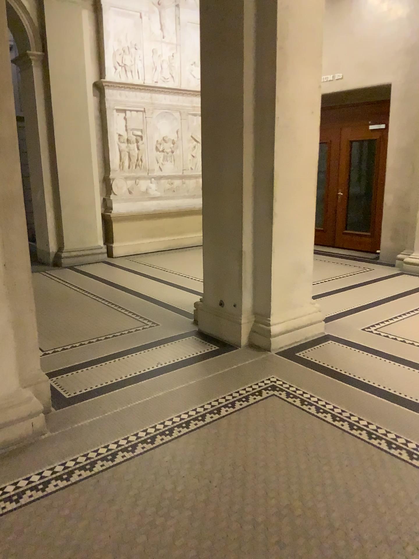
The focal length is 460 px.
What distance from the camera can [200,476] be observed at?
235cm

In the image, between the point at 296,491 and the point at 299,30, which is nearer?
the point at 296,491

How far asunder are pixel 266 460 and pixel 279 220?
2043mm

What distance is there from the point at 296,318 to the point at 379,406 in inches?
51.9

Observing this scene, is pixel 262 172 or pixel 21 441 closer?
pixel 21 441

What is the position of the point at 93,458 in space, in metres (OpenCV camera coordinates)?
(-0.61, 0.99, 2.49)

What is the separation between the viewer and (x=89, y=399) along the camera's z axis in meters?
3.12

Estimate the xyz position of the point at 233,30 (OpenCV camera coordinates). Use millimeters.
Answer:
(196, -1907, 3650)

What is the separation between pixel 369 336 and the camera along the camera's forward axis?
13.8ft

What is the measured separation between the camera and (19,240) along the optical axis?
2754 millimetres

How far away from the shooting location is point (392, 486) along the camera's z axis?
2.25 m

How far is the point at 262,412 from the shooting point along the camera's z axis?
9.66 feet

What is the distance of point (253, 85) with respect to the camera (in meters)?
3.66

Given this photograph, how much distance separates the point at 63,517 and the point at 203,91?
10.5ft

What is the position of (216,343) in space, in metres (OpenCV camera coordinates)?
(0.07, 0.61, 4.11)

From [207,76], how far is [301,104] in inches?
31.5

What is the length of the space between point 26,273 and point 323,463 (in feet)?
6.60

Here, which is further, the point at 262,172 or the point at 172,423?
the point at 262,172

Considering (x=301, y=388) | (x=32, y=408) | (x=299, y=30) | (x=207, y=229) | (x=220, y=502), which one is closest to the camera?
(x=220, y=502)

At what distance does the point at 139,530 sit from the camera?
200cm

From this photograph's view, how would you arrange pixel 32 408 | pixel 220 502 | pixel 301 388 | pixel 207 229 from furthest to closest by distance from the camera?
pixel 207 229
pixel 301 388
pixel 32 408
pixel 220 502

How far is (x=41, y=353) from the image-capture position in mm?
3854

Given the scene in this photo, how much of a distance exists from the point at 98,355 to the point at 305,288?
75.1 inches
